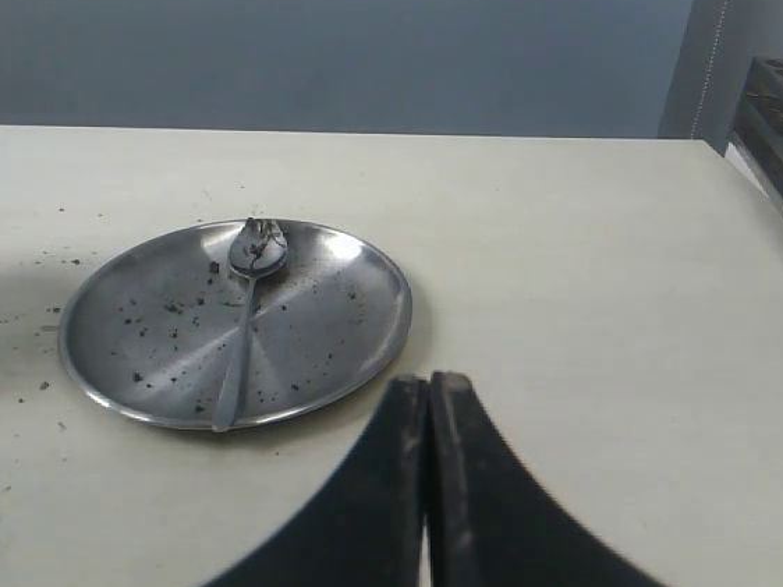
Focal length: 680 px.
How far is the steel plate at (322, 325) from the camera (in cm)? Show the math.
True size ≈ 19.9 cm
Edges: (60, 353), (409, 295)
Apparent size = √((409 - 60)² + (353 - 295)²) = 354 px
Depth = focal length · true size / apparent size = 680 · 19.9 / 354 = 38.2 cm
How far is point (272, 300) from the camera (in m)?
0.44
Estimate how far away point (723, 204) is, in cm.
60.5
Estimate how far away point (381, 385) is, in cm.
39.4
